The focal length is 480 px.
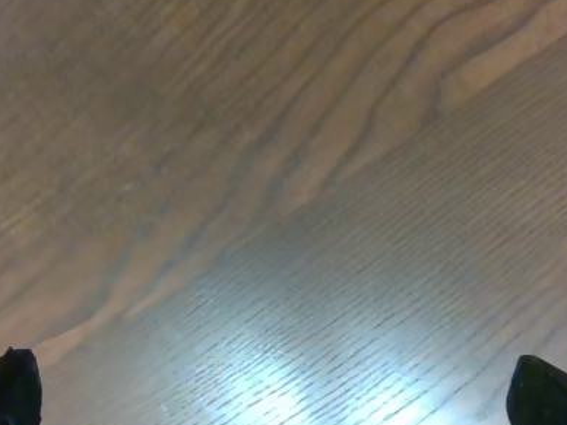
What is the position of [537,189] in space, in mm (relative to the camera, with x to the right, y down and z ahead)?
(146, -13, 275)

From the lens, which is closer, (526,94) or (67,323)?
(526,94)

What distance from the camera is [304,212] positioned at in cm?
27.7

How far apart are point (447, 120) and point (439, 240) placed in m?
0.069

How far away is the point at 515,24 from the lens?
259mm

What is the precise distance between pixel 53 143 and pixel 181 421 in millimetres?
189

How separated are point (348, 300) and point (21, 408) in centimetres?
21.9

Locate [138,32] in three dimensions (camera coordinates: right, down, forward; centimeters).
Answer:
(-8.0, -9.8, 25.8)

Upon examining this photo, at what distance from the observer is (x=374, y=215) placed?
27.8cm

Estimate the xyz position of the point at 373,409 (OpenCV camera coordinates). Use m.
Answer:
(0.057, 0.125, 0.300)

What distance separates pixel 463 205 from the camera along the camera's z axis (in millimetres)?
277

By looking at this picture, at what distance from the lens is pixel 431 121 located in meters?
0.268

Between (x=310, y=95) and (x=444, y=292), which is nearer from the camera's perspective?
(x=310, y=95)

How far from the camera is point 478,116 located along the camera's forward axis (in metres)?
0.267

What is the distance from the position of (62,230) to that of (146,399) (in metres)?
0.119

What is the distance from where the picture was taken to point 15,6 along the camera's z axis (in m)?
0.255

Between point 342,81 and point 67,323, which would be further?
point 67,323

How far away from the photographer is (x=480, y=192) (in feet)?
0.904

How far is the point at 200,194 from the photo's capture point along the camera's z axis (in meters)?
0.275

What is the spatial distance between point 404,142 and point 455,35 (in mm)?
63

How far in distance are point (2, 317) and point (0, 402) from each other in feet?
0.803
